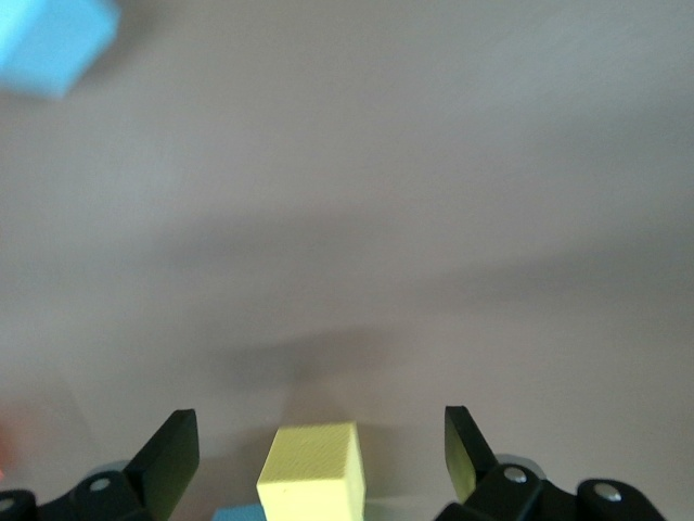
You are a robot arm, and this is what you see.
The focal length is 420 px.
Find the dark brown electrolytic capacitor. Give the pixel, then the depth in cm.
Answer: Not in view.
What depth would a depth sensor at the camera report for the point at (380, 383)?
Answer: 31.2 cm.
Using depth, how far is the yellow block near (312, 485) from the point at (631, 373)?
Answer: 23.4 cm.
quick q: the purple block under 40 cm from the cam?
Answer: Purple block not found.
